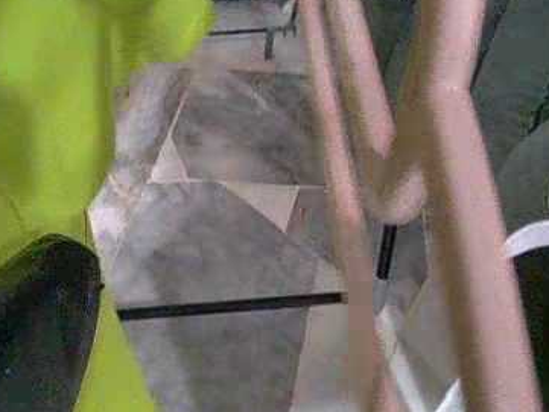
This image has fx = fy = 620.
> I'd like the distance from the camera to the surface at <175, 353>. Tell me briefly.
The surface at <175, 353> appears at a camera distance of 80.3 cm.
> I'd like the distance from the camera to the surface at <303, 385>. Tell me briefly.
The surface at <303, 385> appears at a camera distance of 80.4 cm.
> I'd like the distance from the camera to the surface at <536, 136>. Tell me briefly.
The surface at <536, 136> appears at a camera distance of 64.4 cm.
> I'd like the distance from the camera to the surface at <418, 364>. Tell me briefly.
The surface at <418, 364> appears at a camera distance of 84.4 cm.
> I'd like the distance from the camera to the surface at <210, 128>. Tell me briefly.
The surface at <210, 128> appears at a camera distance of 103.9 cm.
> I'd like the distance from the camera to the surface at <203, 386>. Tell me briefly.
The surface at <203, 386> appears at a camera distance of 77.4 cm.
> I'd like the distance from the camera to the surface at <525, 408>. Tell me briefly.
The depth of the surface at <525, 408> is 7.3 cm.
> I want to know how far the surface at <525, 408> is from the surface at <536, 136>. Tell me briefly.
Going straight from the surface at <525, 408> to the surface at <536, 136> covers 62.7 cm.
